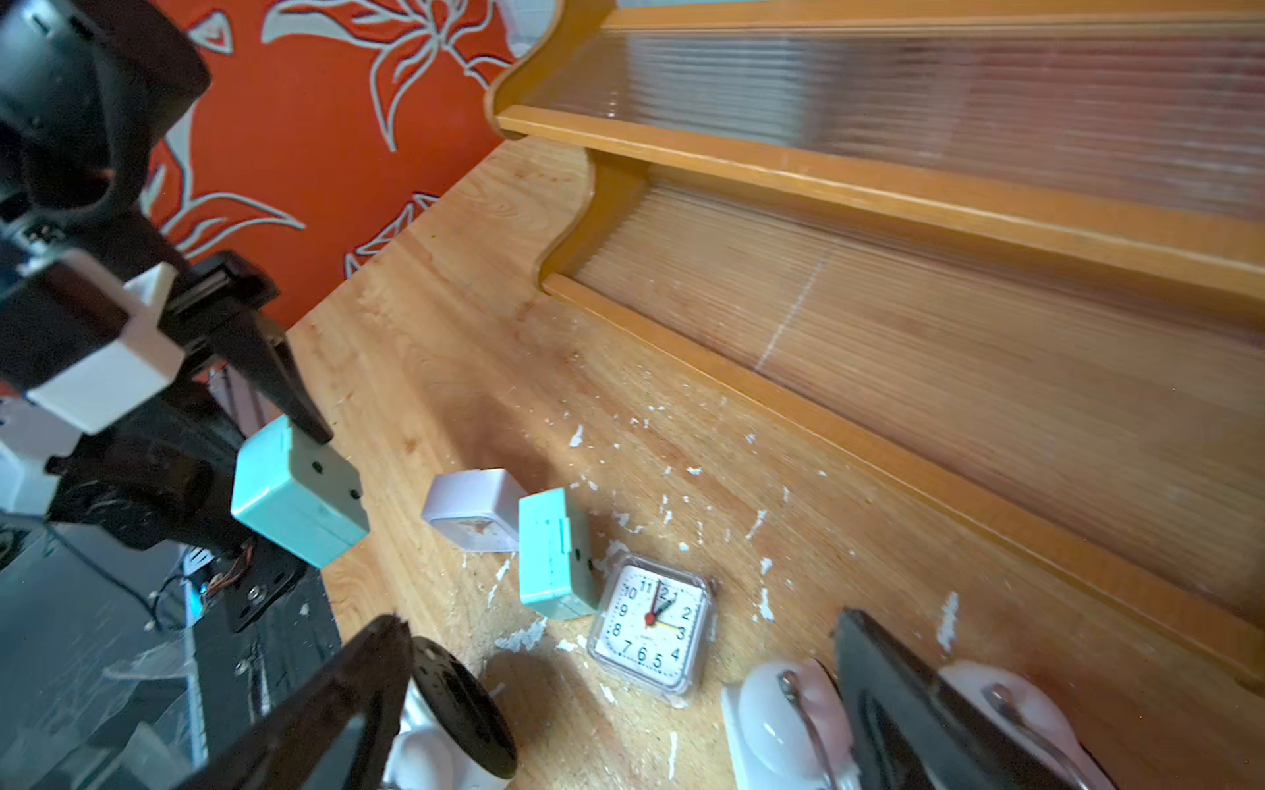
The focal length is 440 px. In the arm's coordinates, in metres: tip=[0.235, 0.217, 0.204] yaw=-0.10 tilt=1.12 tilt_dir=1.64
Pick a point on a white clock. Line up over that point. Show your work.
White clock: at (647, 640)
Where the gripper would land: (730, 695)
Offset right in the picture: about -0.041 m
Offset up in the picture: about 0.023 m
Picture right, in the arm's axes = (cos(yaw), sin(yaw)) = (cos(-0.10), sin(-0.10)) = (0.995, -0.100)
Picture up, in the arm's axes = (-sin(yaw), cos(yaw)) = (0.100, 0.995)
Move = offset right * picture right + offset up * picture up = -0.041 * (0.995, -0.100) + 0.023 * (0.100, 0.995) = (-0.038, 0.027) m
Target = tip + move = (0.235, 0.217) + (-0.038, 0.027) = (0.197, 0.244) m
Length of the move = sqrt((-0.038)^2 + 0.027^2) = 0.047 m
Lined up before the move (within 0.02 m)? 0.047 >= 0.02, so no
